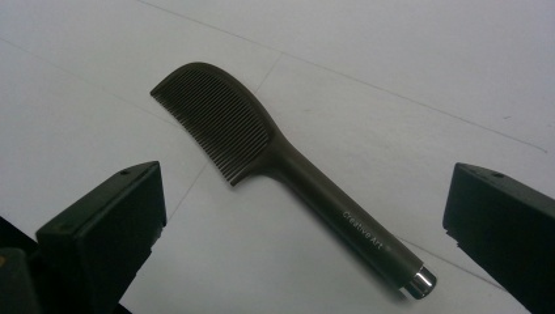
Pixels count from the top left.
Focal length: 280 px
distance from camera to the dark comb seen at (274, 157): 180 mm.
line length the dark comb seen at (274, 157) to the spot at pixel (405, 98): 105 mm.
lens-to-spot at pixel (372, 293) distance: 156 mm.
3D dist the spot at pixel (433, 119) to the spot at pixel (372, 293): 122 mm.
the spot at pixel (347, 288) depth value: 158 mm.
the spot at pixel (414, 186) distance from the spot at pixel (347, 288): 75 mm.
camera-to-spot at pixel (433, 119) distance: 194 mm.
